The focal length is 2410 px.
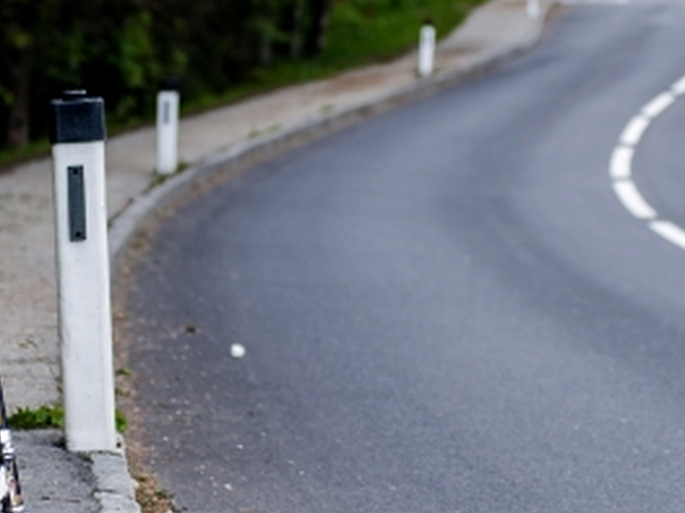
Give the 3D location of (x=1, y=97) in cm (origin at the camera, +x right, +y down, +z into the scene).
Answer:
(-347, -162, 2459)

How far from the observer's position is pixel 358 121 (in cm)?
3248

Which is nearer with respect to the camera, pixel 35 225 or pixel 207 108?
pixel 35 225

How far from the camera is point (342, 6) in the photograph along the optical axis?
49.1 meters

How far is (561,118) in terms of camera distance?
3383 centimetres

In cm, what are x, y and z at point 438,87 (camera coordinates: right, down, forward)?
(161, -282, 4021)

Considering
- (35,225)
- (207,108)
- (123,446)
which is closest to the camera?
(123,446)

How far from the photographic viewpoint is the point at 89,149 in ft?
24.7

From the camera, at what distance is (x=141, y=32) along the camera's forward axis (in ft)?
97.7

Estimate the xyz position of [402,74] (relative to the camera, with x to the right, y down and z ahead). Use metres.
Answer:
(1.04, -3.16, 41.74)

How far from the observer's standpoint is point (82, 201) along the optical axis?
7.68 m

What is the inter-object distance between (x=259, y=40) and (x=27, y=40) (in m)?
17.0

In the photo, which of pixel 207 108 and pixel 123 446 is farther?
pixel 207 108

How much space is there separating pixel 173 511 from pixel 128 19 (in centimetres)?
2255

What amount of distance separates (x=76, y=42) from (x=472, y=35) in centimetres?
2695

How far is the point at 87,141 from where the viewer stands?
752 cm

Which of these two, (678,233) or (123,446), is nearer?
(123,446)

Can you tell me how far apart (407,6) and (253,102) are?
92.8 ft

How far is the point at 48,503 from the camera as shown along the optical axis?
6.93 metres

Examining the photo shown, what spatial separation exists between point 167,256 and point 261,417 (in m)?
6.57

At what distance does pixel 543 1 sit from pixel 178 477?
61.1 meters

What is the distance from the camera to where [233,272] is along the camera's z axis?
48.3 ft

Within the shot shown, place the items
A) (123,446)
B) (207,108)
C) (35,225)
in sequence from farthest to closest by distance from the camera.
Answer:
(207,108) → (35,225) → (123,446)
